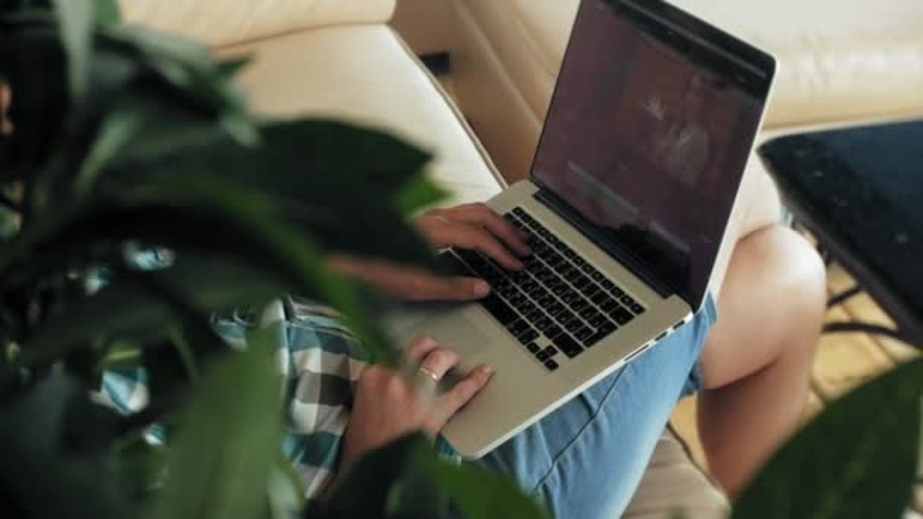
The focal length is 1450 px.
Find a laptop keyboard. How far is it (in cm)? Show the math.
Pixel: (548, 295)
Edges: (453, 249), (615, 330)
Apparent span = sqrt((615 - 453)^2 + (330 - 249)^2) = 181 px
Physical span: about 19.5 cm
Distance from the camera = focal length * physical span / apparent span = 1450 * 19.5 / 181 = 156.2 cm
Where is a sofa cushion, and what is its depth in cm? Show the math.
Pixel: (368, 97)
Edges: (222, 49), (498, 182)
Apparent span = sqrt((498 - 222)^2 + (182 - 49)^2) = 306 px
Physical span: about 39.2 cm
Distance from the camera = focal length * physical span / apparent span = 1450 * 39.2 / 306 = 185.8 cm
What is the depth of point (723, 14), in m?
2.053
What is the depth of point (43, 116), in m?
0.860
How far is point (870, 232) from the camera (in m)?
1.088
